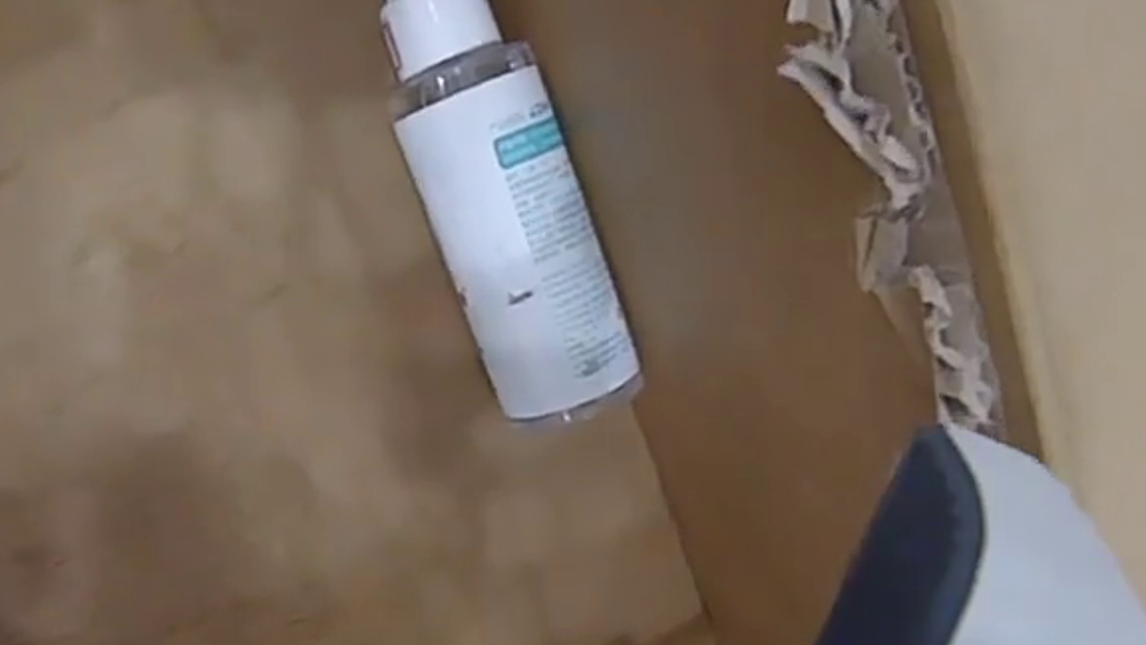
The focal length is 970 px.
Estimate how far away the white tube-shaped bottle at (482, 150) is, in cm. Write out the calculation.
True span ~ 3.9 cm
Edge pixels: (412, 177), (557, 122)
Span in pixels = sqrt((557 - 412)**2 + (177 - 122)**2) = 155 px
Distance from the camera = focal length * true span / span in pixels = 970 * 3.9 / 155 = 24.4 cm
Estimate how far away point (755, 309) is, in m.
0.191
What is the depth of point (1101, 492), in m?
0.138
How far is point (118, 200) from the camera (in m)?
0.253
